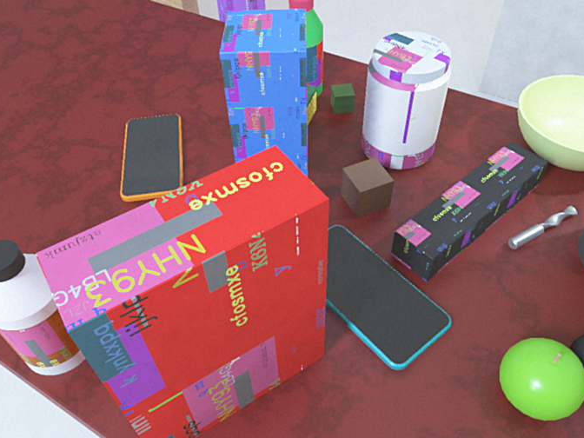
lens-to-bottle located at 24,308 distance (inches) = 15.5
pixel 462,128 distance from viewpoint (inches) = 26.2
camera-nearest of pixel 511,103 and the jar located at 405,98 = jar located at 405,98
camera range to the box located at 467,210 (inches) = 20.6
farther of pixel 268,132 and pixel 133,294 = pixel 268,132
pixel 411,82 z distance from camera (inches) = 20.8
